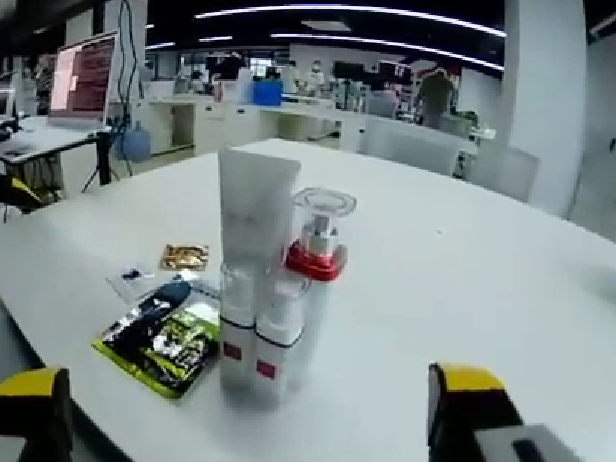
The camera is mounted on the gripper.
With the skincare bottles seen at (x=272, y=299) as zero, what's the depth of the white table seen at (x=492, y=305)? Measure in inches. 8.1 inches
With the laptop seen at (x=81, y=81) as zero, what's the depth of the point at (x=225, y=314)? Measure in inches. -14.8 inches
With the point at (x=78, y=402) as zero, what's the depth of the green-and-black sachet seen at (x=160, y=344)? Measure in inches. 3.2 inches
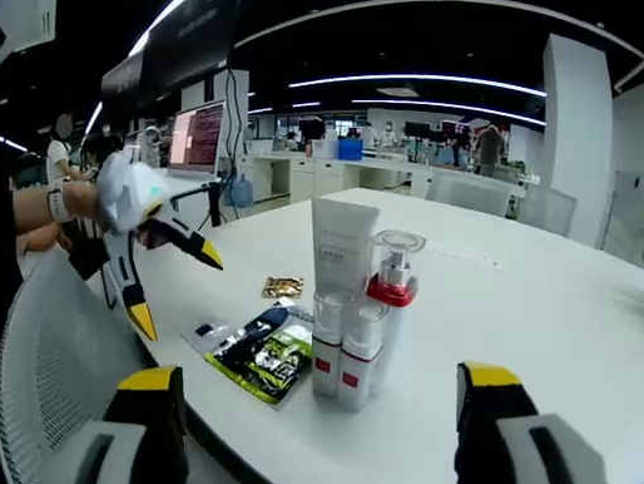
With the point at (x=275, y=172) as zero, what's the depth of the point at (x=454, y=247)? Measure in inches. -126.7 inches
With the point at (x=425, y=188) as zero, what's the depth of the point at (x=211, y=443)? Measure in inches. -84.9 inches
